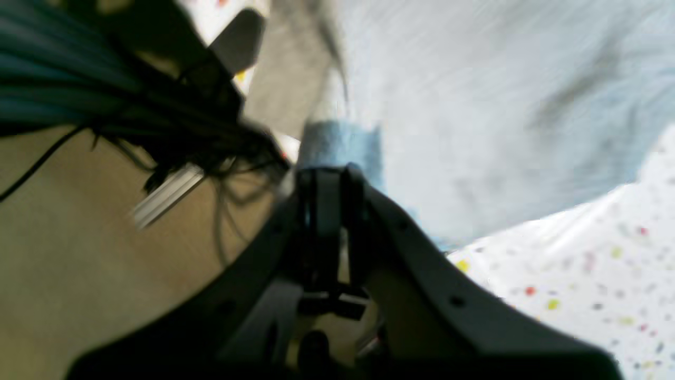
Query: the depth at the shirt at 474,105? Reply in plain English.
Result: From where the picture was taken, the shirt at 474,105 is about 19.4cm away.
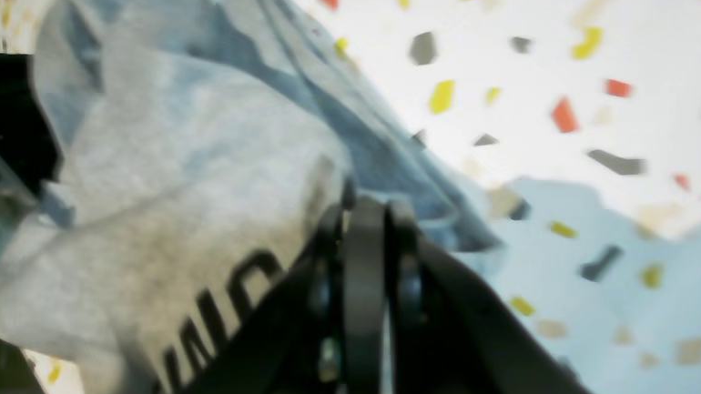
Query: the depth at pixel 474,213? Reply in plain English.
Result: From where the picture was taken, pixel 474,213 is about 18.2cm away.
